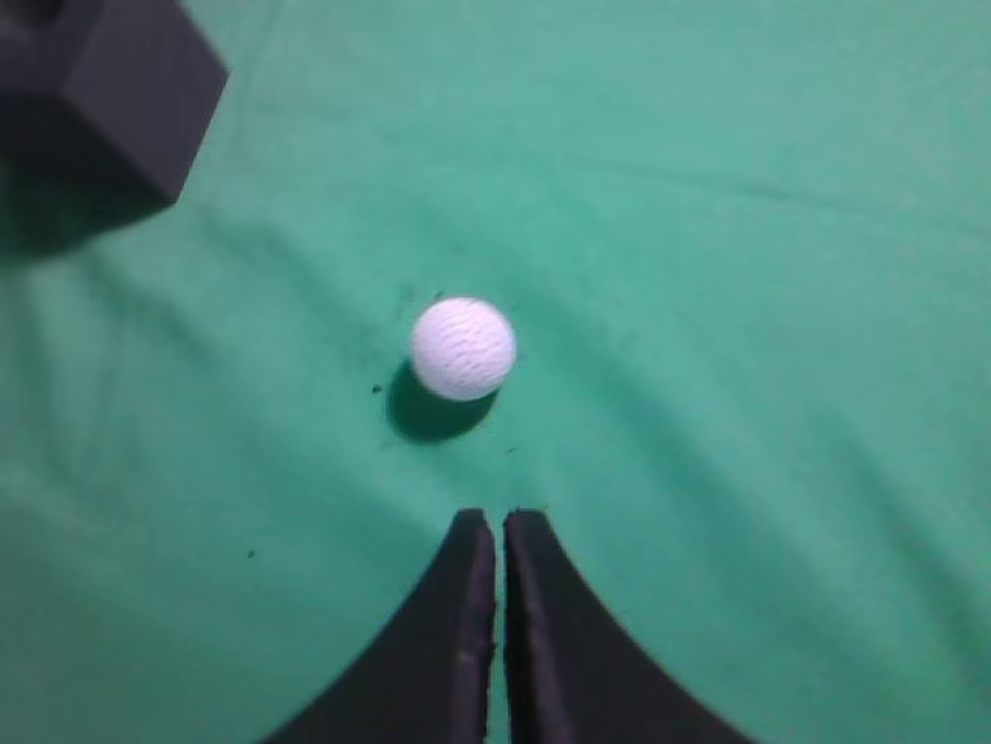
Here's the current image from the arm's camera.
- If the ball located at (462,346) were mistakenly moved to exactly where the cube located at (107,92) is, would it shift to the right or left?
= left
- Would cropping away the left half of the photo leave the cube located at (107,92) in it?
= no
